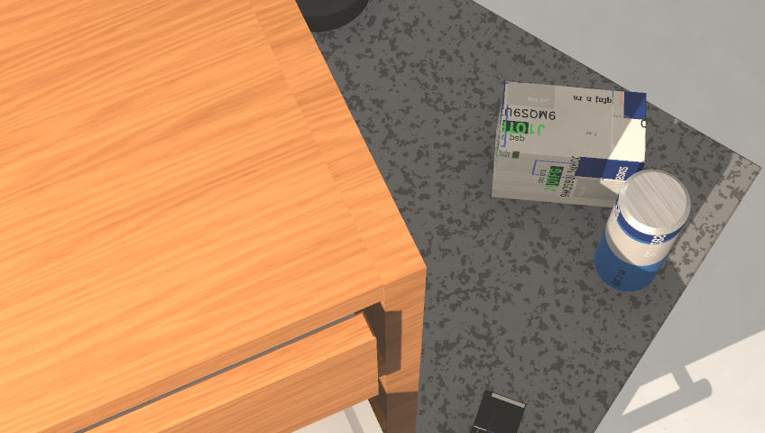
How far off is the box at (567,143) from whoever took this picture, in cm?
Around 101.2cm.

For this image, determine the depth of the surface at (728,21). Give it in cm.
Around 190.3cm.

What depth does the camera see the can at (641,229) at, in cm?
Around 94.1cm.

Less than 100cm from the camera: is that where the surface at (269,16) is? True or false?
True.

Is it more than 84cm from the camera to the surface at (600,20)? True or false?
True.

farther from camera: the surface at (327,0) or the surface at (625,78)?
The surface at (625,78).

